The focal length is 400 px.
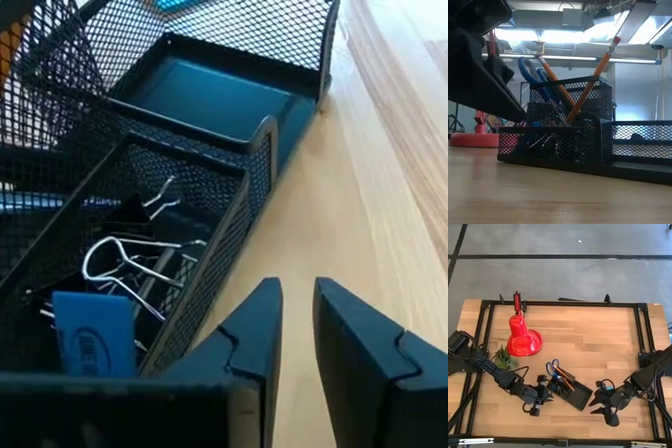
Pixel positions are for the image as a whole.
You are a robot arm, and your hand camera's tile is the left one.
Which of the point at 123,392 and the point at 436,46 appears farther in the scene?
the point at 436,46

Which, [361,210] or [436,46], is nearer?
[361,210]

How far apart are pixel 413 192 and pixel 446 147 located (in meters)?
0.036

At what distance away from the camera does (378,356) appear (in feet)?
0.202

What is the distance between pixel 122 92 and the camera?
0.752 ft

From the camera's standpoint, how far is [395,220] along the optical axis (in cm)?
17.5

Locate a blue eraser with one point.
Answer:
(93, 329)

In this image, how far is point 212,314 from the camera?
6.20 inches

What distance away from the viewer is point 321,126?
21.1 cm

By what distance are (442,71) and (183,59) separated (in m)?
0.155

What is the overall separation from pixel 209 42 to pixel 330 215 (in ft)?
0.455

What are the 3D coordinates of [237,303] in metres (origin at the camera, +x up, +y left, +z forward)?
(-0.031, -0.005, 0.160)

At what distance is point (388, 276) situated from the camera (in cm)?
16.1

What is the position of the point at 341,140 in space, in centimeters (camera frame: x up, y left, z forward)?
(4.3, -6.1, 20.4)

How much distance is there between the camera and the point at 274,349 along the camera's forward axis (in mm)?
73

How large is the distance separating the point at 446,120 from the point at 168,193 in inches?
5.97

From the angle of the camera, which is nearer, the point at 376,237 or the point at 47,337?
the point at 47,337

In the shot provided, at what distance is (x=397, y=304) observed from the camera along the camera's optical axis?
15.4cm
